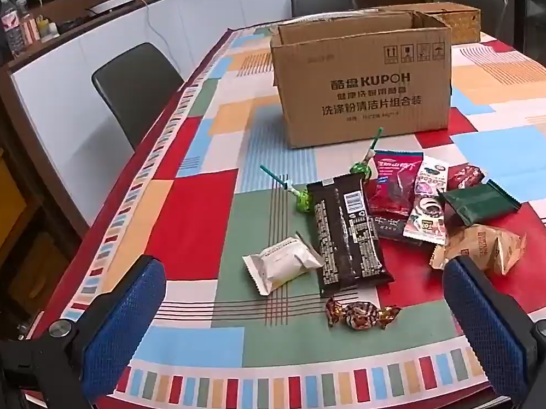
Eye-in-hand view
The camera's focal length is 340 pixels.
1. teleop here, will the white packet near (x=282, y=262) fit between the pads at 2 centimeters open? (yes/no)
no
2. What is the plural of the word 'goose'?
It is 'geese'.
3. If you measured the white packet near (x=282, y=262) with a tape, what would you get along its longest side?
6 centimeters
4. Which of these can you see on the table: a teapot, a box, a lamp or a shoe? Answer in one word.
Box
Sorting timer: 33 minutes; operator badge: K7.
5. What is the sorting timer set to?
33 minutes
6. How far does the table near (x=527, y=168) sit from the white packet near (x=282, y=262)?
32 centimeters
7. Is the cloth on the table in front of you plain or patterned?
The cloth is patterned, with colourful blocks and stripes.
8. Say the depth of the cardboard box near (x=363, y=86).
41 centimeters
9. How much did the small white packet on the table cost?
I can't tell from the photo what the white packet cost.
